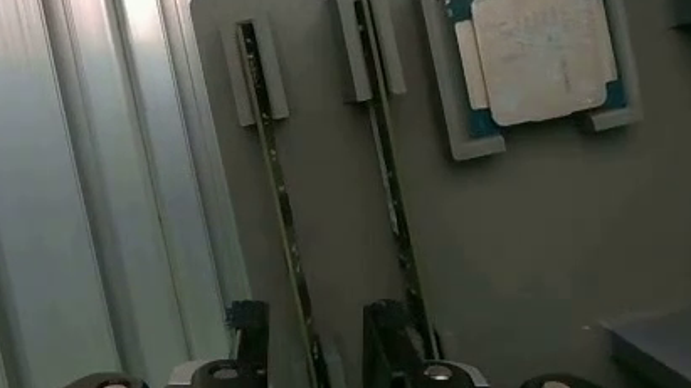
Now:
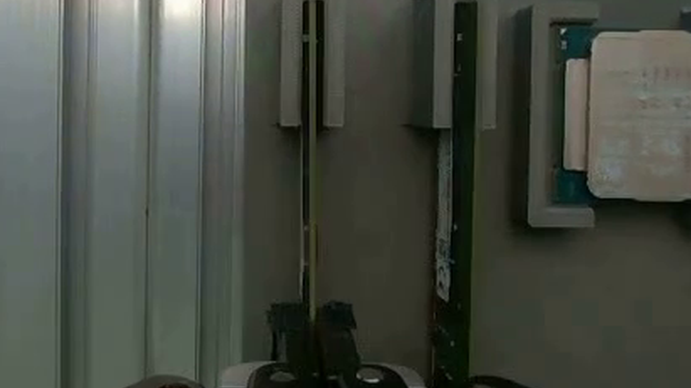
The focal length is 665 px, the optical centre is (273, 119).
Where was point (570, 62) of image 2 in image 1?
[458, 25]
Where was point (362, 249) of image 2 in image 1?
[330, 206]
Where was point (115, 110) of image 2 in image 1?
[113, 139]
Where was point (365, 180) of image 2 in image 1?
[320, 152]
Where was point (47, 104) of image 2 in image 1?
[59, 147]
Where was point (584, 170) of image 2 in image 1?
[487, 107]
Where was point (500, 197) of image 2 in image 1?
[430, 142]
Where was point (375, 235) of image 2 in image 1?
[338, 194]
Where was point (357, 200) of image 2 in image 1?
[317, 169]
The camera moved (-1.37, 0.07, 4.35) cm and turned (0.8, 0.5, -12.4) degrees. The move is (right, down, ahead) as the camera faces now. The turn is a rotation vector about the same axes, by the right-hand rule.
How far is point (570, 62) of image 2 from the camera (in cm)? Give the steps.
In image 1: (458, 25)
Lens distortion: small
With the camera's turn undone = (458, 25) rotated by (-0.8, -0.5, 12.4) degrees = (466, 76)
Parallax in x = 466 - 570 = -104 px
Pixels from centre = 466 - 273 = 193 px
Depth = (focal length · move right - pixels from centre · move ahead) / parallax = (665 · (-1.37) - 193 · 4.35) / (-104) = (-911.05 - 839.55) / (-104) = -1750.6 / (-104) = 16.8 cm
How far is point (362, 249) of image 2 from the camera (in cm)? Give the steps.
In image 1: (330, 206)
Lens distortion: small
With the camera's turn undone = (330, 206) rotated by (-0.8, -0.5, 12.4) degrees = (303, 225)
Parallax in x = 303 - 362 = -59 px
Pixels from centre = 303 - 273 = 30 px
Depth = (focal length · move right - pixels from centre · move ahead) / parallax = (665 · (-1.37) - 30 · 4.35) / (-59) = (-911.05 - 130.5) / (-59) = -1041.55 / (-59) = 17.7 cm
